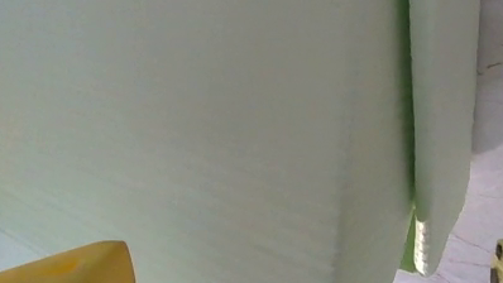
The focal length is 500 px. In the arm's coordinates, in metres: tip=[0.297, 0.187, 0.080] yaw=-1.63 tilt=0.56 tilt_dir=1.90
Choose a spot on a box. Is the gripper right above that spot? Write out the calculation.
Box: at (183, 54)
Where the gripper would land: (310, 267)
Gap right in the picture: about -0.037 m
Gap up in the picture: about 0.028 m
Picture right, in the arm's axes = (cos(yaw), sin(yaw)) = (cos(-1.63), sin(-1.63)) = (-0.059, -0.998)
Picture up, in the arm's axes = (-sin(yaw), cos(yaw)) = (0.998, -0.059)
Move = gap right * picture right + gap up * picture up = -0.037 * (-0.059, -0.998) + 0.028 * (0.998, -0.059) = (0.030, 0.035) m
New position = tip + move = (0.297, 0.187) + (0.030, 0.035) = (0.327, 0.222) m
Length of the move = sqrt(0.030^2 + 0.035^2) = 0.046 m
Lined up (within 0.02 m)? 0.046 >= 0.02, so no
